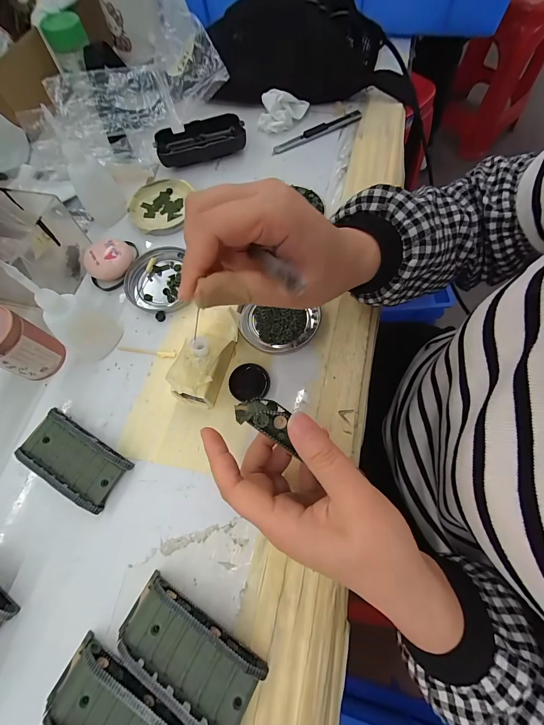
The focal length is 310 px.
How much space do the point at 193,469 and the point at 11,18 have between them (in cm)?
60.5

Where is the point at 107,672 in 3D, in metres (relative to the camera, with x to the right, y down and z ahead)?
(-0.105, 0.198, 0.195)

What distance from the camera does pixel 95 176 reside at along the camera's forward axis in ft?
1.058

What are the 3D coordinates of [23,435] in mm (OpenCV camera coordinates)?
(-223, 65, 274)

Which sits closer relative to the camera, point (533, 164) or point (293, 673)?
point (293, 673)

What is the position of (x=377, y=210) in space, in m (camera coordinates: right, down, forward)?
(0.079, -0.114, 0.230)

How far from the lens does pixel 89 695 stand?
19.5cm

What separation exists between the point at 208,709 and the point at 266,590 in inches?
2.66

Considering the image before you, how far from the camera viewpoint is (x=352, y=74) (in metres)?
0.437

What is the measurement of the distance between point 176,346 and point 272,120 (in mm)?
334

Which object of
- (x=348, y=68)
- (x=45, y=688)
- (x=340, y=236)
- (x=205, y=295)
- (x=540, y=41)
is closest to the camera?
(x=205, y=295)

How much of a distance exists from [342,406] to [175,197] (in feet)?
1.051

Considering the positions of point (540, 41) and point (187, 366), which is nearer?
point (187, 366)

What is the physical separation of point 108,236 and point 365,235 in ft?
1.003

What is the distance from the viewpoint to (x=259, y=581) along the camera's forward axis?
8.73 inches

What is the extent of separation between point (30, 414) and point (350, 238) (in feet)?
1.028

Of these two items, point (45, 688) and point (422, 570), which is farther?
point (45, 688)

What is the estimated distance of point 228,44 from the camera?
1.427ft

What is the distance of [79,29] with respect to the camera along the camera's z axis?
1.318 feet

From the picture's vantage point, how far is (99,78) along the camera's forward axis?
401 mm

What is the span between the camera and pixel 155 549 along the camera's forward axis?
0.770ft

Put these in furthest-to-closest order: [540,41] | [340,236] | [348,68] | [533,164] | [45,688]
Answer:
[540,41]
[348,68]
[533,164]
[45,688]
[340,236]

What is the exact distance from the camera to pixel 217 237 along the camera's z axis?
0.157m
